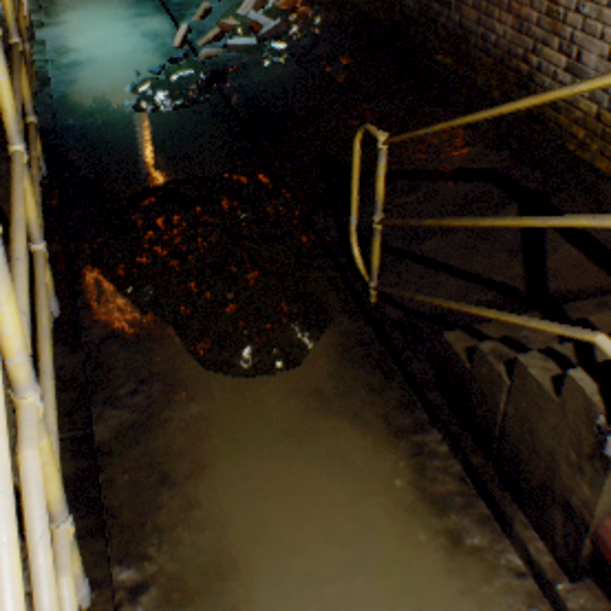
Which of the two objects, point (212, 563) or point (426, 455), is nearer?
point (212, 563)

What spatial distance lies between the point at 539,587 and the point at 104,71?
20.4 ft

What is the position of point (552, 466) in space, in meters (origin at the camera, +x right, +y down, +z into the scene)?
(0.91, 0.56, 3.05)

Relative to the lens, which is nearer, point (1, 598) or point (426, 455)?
point (1, 598)

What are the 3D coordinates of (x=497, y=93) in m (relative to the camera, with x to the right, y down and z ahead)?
(1.34, -1.54, 5.05)

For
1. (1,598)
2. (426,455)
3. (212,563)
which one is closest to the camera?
(1,598)

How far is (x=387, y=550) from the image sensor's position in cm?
336

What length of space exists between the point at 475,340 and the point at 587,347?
1.93 ft

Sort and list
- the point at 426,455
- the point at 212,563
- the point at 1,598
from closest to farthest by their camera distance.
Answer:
the point at 1,598
the point at 212,563
the point at 426,455

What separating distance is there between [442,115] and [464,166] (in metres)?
0.61

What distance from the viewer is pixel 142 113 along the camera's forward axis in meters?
6.47

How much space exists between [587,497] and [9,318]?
223cm

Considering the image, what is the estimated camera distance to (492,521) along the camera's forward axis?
3490 mm

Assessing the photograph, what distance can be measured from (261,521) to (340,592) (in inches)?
17.1

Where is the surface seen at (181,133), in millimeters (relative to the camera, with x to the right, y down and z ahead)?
(-1130, -1580, 6164)

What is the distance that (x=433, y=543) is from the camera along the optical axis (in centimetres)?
340

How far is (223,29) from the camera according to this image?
7673 millimetres

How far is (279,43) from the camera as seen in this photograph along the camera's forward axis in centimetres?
704

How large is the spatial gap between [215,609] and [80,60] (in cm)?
631

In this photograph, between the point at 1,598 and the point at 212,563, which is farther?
the point at 212,563

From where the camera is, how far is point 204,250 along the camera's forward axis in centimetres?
462

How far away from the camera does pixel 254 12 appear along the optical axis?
7.47 m

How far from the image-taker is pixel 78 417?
3619 millimetres
